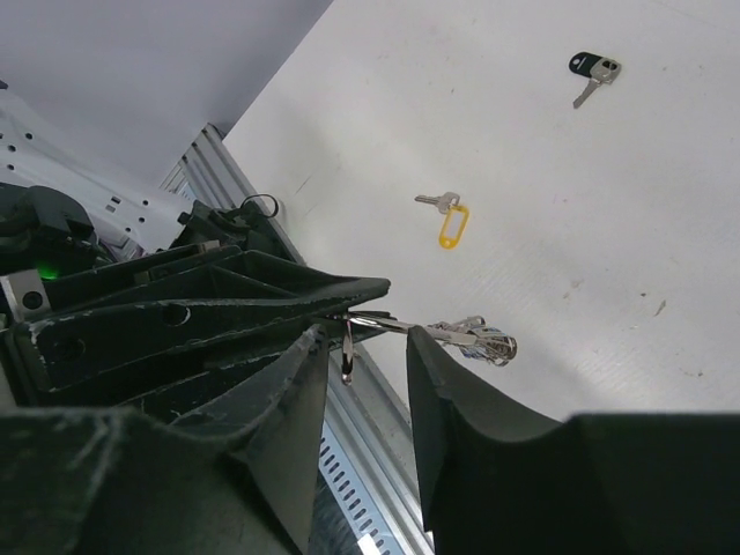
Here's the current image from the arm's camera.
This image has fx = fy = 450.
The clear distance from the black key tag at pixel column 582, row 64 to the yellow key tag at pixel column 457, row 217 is 170 millimeters.
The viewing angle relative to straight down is 34°.
